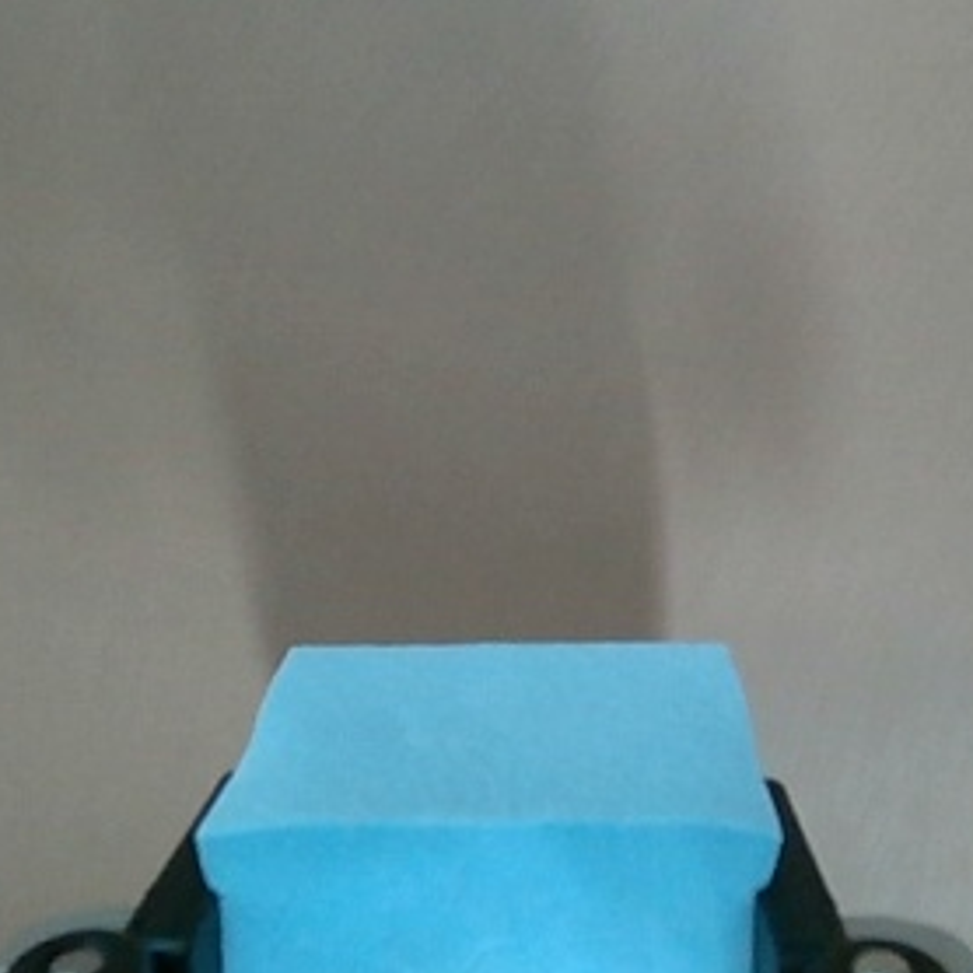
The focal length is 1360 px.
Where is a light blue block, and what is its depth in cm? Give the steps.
Location: (488, 859)
Endpoints: (225, 925), (750, 925)
Size in pixels = 750 - 225 = 525 px
Physical size ≈ 4.9 cm
Distance from the camera = focal length × physical size / size in pixels = 1360 × 4.9 / 525 = 12.7 cm
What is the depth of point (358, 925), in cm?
12.6
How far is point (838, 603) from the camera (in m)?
0.23
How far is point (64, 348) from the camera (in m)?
0.23
